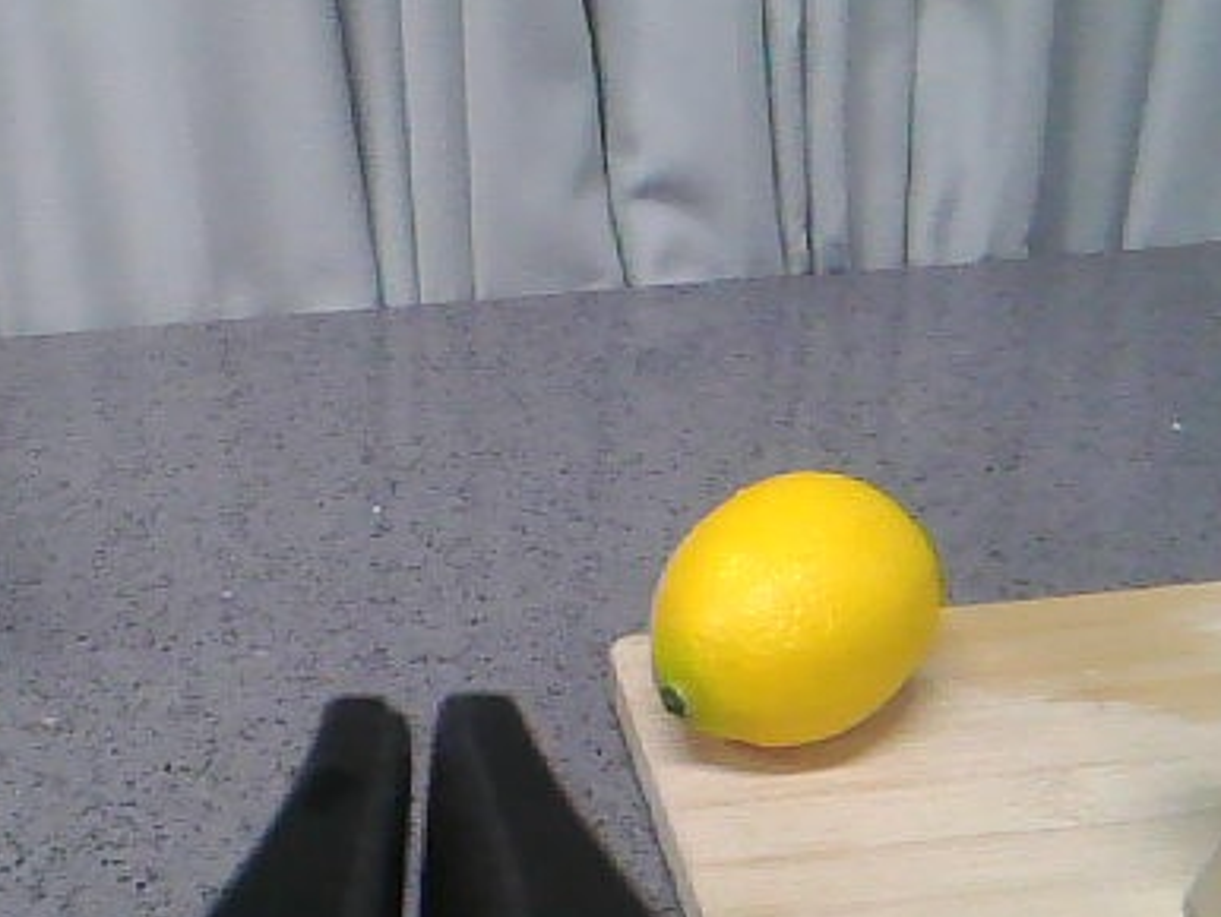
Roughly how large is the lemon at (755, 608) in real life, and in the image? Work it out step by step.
Physical size ~ 7.6 cm
Opposite edges: (653, 608), (941, 608)
Size in pixels = 941 - 653 = 288 px
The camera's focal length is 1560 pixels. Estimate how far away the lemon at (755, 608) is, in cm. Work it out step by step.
Depth = focal length * physical size / size in pixels = 1560 * 7.6 / 288 = 41.2 cm
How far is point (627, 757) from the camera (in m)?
0.453
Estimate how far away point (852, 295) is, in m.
0.753
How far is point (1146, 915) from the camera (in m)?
0.367
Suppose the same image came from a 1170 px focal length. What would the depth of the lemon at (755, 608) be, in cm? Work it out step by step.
Depth = focal length * physical size / size in pixels = 1170 * 7.6 / 288 = 30.9 cm
